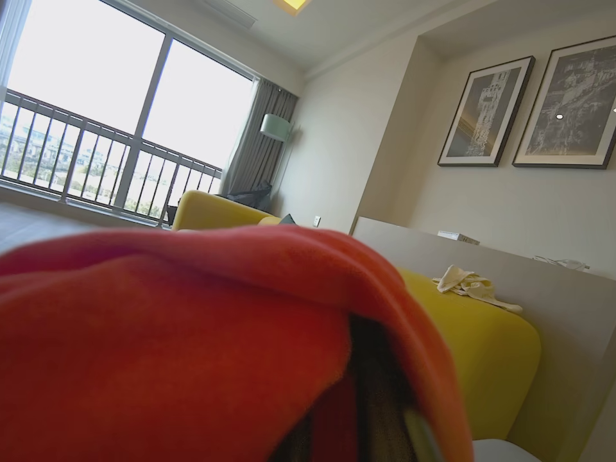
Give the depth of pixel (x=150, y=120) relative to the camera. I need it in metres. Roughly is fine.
3.17 metres.
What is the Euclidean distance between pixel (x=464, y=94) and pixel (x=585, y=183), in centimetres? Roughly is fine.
91 centimetres.
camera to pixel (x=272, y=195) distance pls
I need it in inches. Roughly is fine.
130 inches.
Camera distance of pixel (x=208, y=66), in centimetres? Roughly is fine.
327 centimetres.
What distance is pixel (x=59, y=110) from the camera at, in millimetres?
2873 millimetres.
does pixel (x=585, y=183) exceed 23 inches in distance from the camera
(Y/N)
Y.
